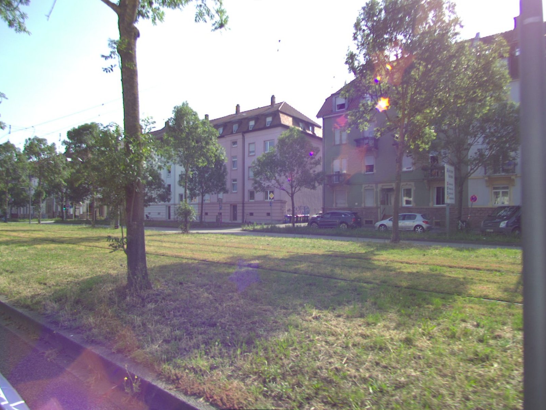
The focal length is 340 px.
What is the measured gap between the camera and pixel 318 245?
13135 mm

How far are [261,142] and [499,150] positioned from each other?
2693 cm

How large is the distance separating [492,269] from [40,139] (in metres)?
43.6

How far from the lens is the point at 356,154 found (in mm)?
36741

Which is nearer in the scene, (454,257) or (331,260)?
(331,260)

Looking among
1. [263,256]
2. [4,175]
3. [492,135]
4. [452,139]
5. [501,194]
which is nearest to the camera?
[263,256]

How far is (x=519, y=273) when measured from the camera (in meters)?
7.37

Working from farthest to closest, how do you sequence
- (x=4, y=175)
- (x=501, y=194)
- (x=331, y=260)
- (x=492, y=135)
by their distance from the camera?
(x=4, y=175), (x=501, y=194), (x=492, y=135), (x=331, y=260)

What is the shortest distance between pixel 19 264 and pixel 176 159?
49.3 meters

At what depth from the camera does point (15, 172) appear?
43222 mm

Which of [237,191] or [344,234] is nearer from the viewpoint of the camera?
[344,234]

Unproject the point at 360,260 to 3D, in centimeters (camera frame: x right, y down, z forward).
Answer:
(236, 145, 928)

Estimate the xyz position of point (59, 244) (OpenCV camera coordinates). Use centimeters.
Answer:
(-919, 163, 1430)

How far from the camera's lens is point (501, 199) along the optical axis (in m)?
29.2

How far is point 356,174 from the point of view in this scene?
3672cm

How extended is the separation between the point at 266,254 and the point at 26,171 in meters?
48.2

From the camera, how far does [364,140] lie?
115 feet

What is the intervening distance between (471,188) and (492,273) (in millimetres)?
26294

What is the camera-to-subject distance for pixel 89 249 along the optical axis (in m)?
12.2

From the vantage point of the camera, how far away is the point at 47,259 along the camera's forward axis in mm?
9082

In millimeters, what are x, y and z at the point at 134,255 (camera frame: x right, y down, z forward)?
(-4243, 1492, 10246)

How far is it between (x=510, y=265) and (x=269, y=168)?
991 inches

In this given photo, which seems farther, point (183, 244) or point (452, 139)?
point (452, 139)
